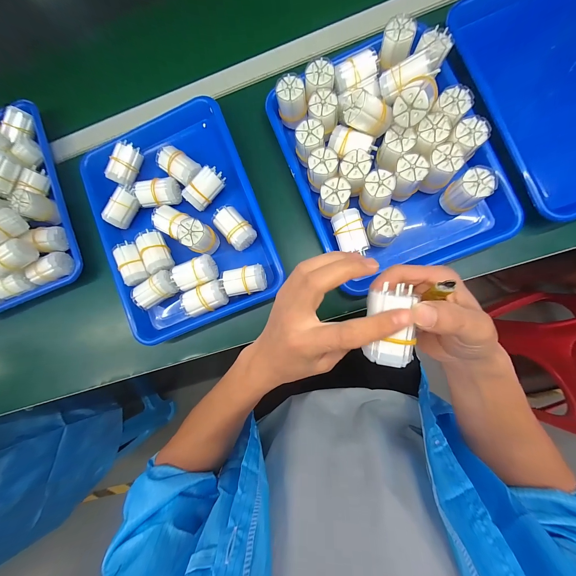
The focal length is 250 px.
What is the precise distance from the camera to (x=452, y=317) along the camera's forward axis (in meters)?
0.183

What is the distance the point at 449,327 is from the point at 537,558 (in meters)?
0.182

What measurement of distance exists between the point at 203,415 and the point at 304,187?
33.0 cm

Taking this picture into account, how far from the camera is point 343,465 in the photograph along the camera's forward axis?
286 millimetres

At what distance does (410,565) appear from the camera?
7.38 inches

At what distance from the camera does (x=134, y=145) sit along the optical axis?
398 millimetres

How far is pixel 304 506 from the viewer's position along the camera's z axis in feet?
0.779

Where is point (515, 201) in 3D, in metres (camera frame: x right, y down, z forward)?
(0.287, -0.109, 0.318)

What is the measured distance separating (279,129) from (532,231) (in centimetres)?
37.9

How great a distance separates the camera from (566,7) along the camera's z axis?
0.376 metres

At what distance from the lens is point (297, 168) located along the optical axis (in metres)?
0.361

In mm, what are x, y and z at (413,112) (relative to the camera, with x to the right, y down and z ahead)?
(142, -199, 286)

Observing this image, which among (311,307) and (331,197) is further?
(331,197)

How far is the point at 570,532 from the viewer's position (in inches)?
8.89

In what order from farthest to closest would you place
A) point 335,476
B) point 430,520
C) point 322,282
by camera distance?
point 335,476, point 430,520, point 322,282

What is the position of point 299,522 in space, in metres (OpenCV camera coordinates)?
(0.010, 0.207, 0.223)

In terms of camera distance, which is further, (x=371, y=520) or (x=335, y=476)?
(x=335, y=476)

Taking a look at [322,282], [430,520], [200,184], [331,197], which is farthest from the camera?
[200,184]

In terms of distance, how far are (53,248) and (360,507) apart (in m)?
0.538

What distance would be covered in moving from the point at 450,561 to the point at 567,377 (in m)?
0.704

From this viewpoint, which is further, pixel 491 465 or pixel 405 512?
pixel 491 465

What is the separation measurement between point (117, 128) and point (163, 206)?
303 millimetres

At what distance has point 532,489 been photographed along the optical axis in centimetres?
26.5
